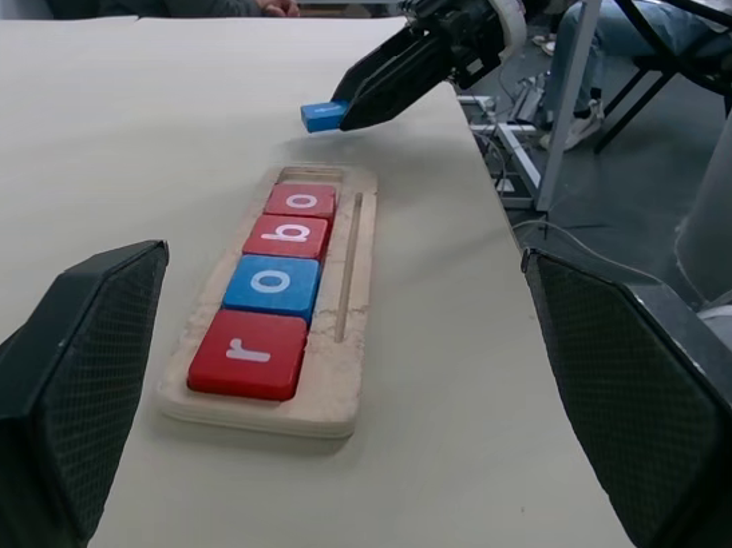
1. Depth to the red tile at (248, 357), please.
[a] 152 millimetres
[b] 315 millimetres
a
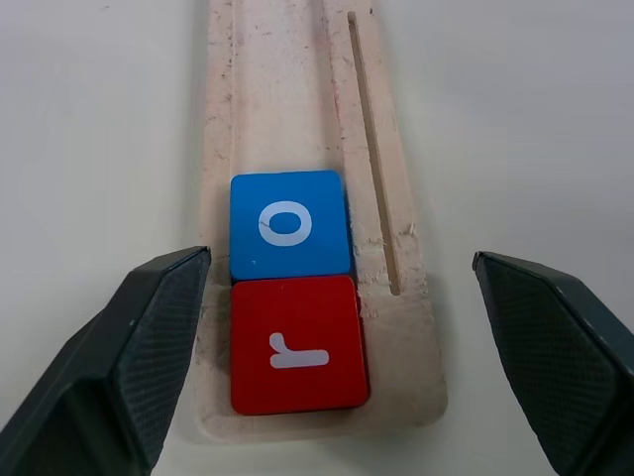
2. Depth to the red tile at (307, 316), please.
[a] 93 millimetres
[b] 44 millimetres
a
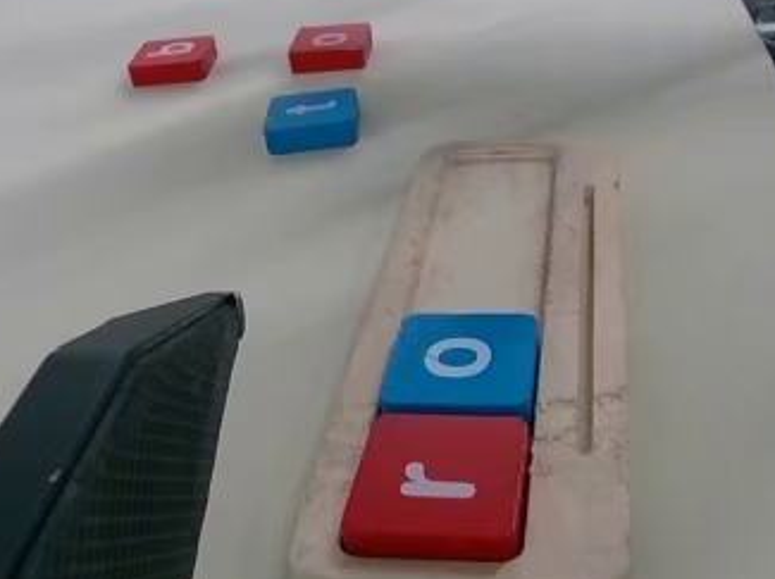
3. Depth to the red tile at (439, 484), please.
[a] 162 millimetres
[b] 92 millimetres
a
